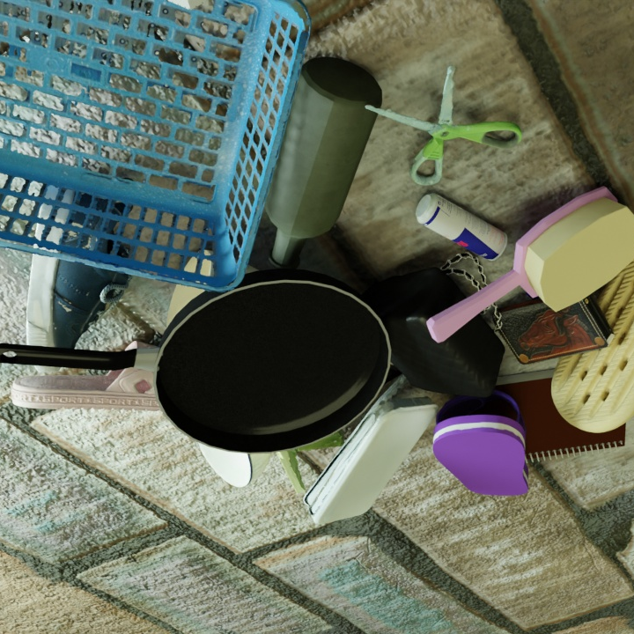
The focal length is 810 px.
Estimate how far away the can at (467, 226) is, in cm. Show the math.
Opposite edges: (417, 203), (504, 251)
True span across the line of sight ≈ 9.8 cm
Span in pixels = √((504 − 417)² + (251 − 203)²) = 99 px
Distance from the camera = focal length × true span ÷ span in pixels = 810 × 9.8 ÷ 99 = 80.2 cm
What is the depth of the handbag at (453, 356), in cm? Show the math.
Opposite edges: (390, 277), (483, 396)
True span across the line of sight ≈ 16.4 cm
Span in pixels = √((483 − 390)² + (396 − 277)²) = 151 px
Distance from the camera = focal length × true span ÷ span in pixels = 810 × 16.4 ÷ 151 = 88.0 cm
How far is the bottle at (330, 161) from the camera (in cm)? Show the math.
Opposite edges: (350, 61), (282, 266)
True span across the line of sight ≈ 19.3 cm
Span in pixels = √((350 − 282)² + (266 − 61)²) = 216 px
Distance from the camera = focal length × true span ÷ span in pixels = 810 × 19.3 ÷ 216 = 72.4 cm
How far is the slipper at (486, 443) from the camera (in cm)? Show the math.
Opposite edges: (497, 391), (497, 496)
True span across the line of sight ≈ 12.9 cm
Span in pixels = 496 − 391 = 105 px
Distance from the camera = focal length × true span ÷ span in pixels = 810 × 12.9 ÷ 105 = 99.5 cm
